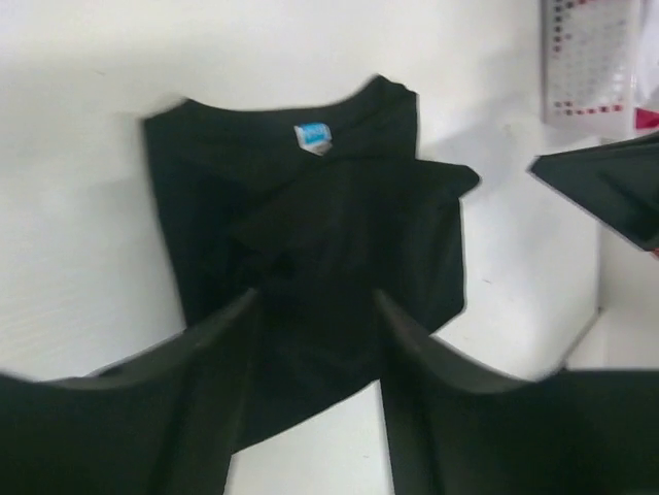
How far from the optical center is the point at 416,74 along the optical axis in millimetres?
349

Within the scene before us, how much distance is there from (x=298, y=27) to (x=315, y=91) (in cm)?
4.2

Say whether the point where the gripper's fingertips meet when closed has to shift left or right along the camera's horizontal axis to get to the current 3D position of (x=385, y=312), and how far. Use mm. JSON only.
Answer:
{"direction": "right", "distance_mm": 23}

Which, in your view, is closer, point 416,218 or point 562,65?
point 416,218

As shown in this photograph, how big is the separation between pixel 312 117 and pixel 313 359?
17.0 centimetres

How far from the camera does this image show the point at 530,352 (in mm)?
587

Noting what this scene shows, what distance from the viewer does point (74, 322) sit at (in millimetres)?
208

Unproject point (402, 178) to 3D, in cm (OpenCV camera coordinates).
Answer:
(5.7, -5.7, 32.1)

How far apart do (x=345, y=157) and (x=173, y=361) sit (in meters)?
0.242

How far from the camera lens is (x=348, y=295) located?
305mm

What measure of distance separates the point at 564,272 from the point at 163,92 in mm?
629

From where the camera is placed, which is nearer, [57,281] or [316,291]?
[57,281]

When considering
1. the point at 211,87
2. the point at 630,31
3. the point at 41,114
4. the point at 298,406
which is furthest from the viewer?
the point at 630,31

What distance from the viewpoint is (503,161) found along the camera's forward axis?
1.517 ft

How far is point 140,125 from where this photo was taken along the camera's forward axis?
0.705ft

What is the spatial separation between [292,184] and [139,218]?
99 mm

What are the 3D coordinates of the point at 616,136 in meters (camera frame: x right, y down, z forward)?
(0.326, -0.130, 0.454)

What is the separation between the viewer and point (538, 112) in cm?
50.2

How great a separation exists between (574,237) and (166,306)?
629 mm

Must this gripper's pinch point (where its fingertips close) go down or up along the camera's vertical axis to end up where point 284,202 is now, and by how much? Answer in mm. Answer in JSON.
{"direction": "up", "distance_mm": 49}

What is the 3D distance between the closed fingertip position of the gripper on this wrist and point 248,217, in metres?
0.118

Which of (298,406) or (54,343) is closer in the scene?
(54,343)

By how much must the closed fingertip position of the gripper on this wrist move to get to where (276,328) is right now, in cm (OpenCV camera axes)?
(-2.9, 3.5, 12.0)

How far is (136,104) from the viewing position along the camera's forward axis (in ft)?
0.698

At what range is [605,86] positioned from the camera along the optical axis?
0.434 meters

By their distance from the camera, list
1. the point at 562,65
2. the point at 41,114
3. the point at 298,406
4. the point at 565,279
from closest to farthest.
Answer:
1. the point at 41,114
2. the point at 298,406
3. the point at 562,65
4. the point at 565,279

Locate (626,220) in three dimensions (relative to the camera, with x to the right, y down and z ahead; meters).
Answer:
(0.187, -0.020, 0.252)
